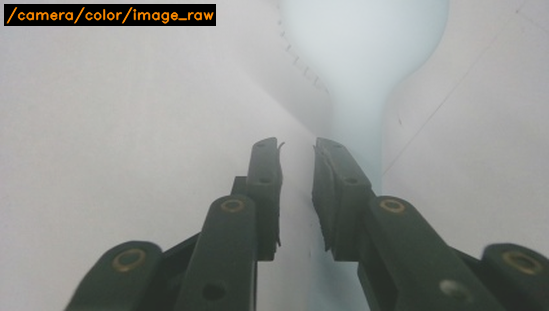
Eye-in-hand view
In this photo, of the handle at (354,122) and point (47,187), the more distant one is point (47,187).
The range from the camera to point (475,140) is 138 millimetres.
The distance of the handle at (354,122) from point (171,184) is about 95 millimetres.
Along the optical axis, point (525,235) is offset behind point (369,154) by 30 millimetres.
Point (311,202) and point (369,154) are 46 millimetres apart.
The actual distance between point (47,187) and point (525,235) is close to 237 millimetres.
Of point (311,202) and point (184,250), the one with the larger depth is point (311,202).
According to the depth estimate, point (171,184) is 142 millimetres from the camera.
